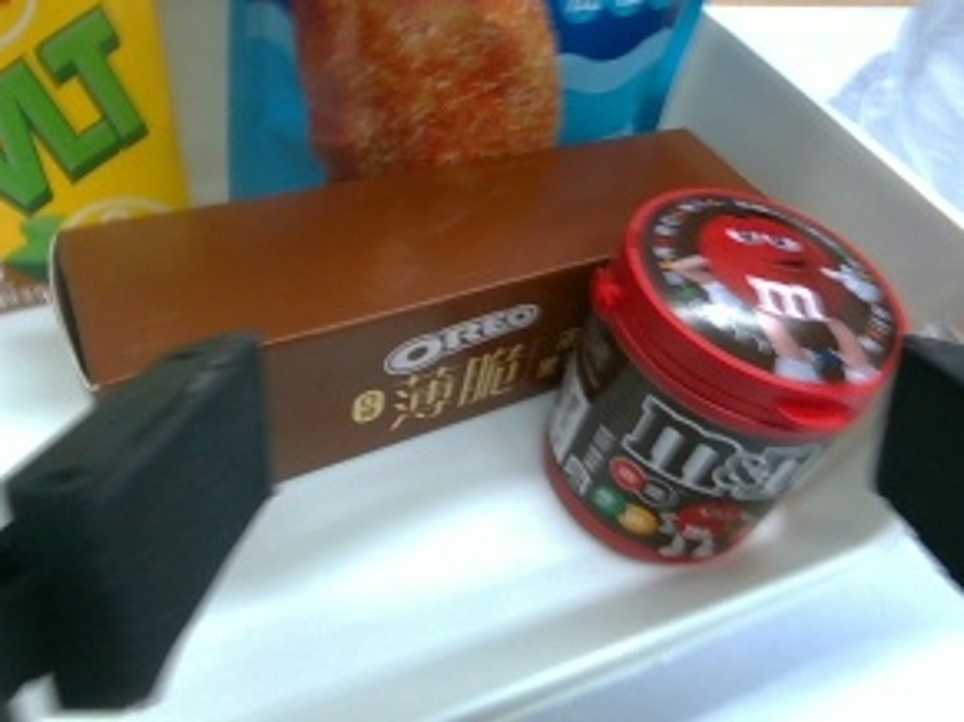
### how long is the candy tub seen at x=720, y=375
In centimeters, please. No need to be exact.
9 centimeters.

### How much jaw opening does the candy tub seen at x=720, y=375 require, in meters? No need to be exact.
0.06 meters.

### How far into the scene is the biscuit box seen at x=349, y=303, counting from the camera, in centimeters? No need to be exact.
16 centimeters.

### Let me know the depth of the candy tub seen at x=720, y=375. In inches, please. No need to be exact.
6 inches.

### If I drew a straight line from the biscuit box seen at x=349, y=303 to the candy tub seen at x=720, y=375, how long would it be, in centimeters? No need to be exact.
8 centimeters.

